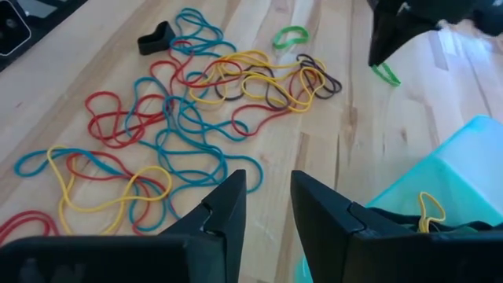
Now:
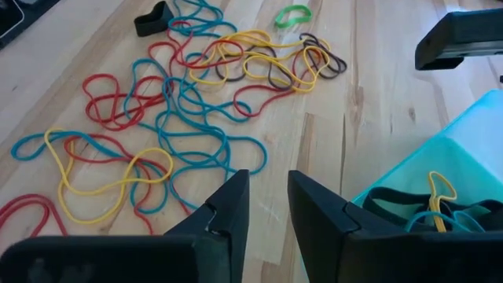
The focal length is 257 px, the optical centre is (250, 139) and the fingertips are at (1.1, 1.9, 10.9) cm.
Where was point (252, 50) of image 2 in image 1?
[250, 70]
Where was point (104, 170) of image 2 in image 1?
[105, 187]
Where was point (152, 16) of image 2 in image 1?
[155, 36]
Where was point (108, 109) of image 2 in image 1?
[109, 127]
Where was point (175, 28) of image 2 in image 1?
[177, 47]
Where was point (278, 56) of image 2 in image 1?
[276, 76]
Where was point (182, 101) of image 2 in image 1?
[182, 120]
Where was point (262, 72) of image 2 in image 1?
[259, 92]
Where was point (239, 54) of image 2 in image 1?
[238, 74]
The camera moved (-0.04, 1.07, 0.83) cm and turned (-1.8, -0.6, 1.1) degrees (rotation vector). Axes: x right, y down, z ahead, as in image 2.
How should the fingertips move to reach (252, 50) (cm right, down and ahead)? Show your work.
In image 1: (250, 70)
Lens distortion: small
With the camera's turn undone = (250, 70) rotated by (1.8, 0.6, -1.1) degrees = (251, 61)
Parallax in y = 61 − 50 = 11 px
Pixels from centre = 61 − 139 = -78 px
Depth = (focal length × move down − pixels from centre × move ahead) / parallax = (257 × 1.07 − (-78) × 0.83) / 11 = (274.99 − (-64.74)) / 11 = 339.73 / 11 = 30.9 cm
Right of the camera = (x − centre x) × depth / focal length = (252 − 250) × 30.9 / 257 = 0.2 cm
Down from the camera = (y − centre y) × depth / focal length = (50 − 139) × 30.9 / 257 = -10.7 cm
From the fingertips = (right, down, depth) − fingertips = (0.2, -10.7, 30.9) − (1.1, 1.9, 10.9) = (-0.9, -12.6, 20.0) cm
If I closed now, would that point be between the fingertips? no
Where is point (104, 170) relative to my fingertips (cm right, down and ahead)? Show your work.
In image 1: (105, 187)
Lens distortion: small
With the camera's turn undone = (105, 187) rotated by (1.8, 0.6, -1.1) degrees = (110, 181)
Parallax in y = 181 − 170 = 11 px
Pixels from centre = 181 − 139 = 42 px
Depth = (focal length × move down − pixels from centre × move ahead) / parallax = (257 × 1.07 − 42 × 0.83) / 11 = (274.99 − 34.86) / 11 = 240.13 / 11 = 21.8 cm
Right of the camera = (x − centre x) × depth / focal length = (104 − 250) × 21.8 / 257 = -12.4 cm
Down from the camera = (y − centre y) × depth / focal length = (170 − 139) × 21.8 / 257 = 2.6 cm
From the fingertips = (right, down, depth) − fingertips = (-12.4, 2.6, 21.8) − (1.1, 1.9, 10.9) = (-13.5, 0.7, 10.9) cm
If I closed now, would that point be between the fingertips? no
